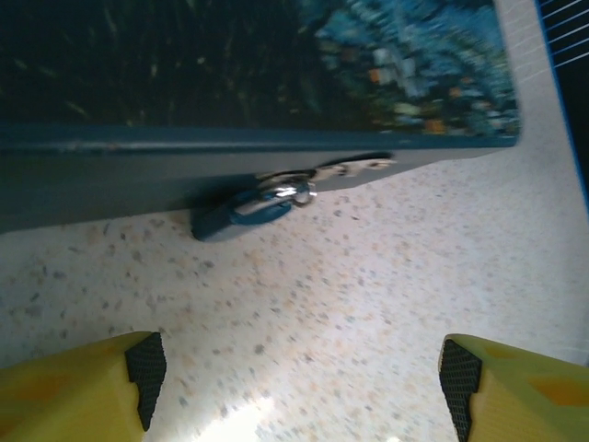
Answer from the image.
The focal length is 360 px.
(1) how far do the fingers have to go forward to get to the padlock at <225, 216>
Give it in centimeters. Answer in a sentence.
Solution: Looking down the gripper's axis, the fingertips are behind the padlock at <225, 216> by 2.5 cm.
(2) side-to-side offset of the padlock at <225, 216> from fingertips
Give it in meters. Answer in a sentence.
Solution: For the fingers to line up with the padlock at <225, 216>, the hand should shift 0.022 m to the left.
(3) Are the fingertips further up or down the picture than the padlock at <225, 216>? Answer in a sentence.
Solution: The fingertips are further down in the picture.
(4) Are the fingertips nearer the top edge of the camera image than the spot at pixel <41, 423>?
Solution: Yes.
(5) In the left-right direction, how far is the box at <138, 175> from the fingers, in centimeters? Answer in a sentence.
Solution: Taken left-right from the claw, the box at <138, 175> is located 2.3 cm to the left.
